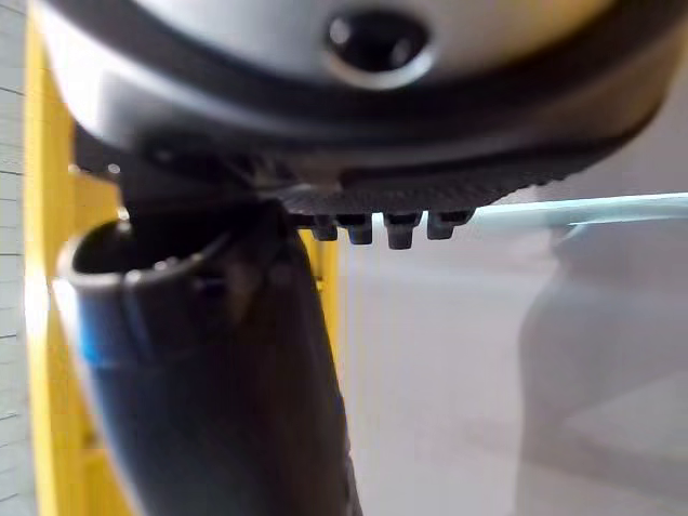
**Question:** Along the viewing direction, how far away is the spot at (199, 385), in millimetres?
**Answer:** 49

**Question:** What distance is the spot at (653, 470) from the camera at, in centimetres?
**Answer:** 17.2

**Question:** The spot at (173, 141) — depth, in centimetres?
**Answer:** 6.2

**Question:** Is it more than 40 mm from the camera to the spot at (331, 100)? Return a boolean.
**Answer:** true

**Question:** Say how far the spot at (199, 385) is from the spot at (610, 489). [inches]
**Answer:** 9.9

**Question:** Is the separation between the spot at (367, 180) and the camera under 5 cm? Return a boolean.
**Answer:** false

